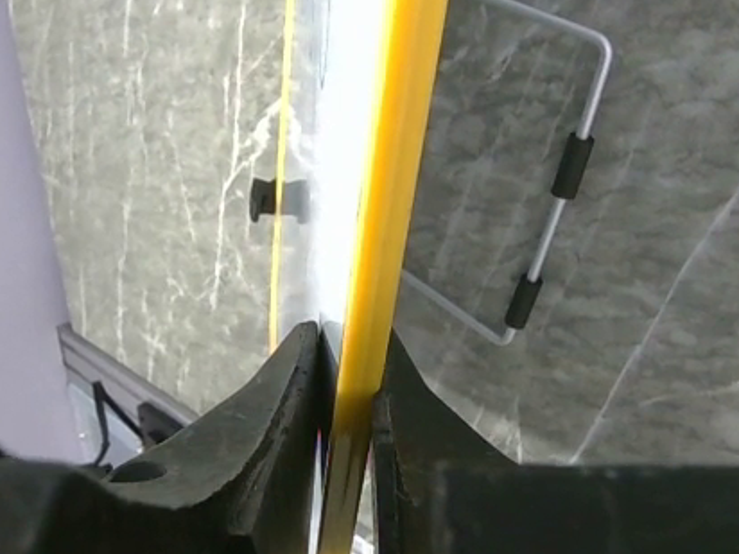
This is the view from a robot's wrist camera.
- true distance the point at (8, 29) to the point at (607, 225): 65.1 centimetres
- camera range to the point at (8, 29): 69.1 centimetres
- more distant: the point at (409, 15) or the point at (494, 321): the point at (494, 321)
- the point at (494, 321) / the point at (544, 158) distance: 8.8 centimetres
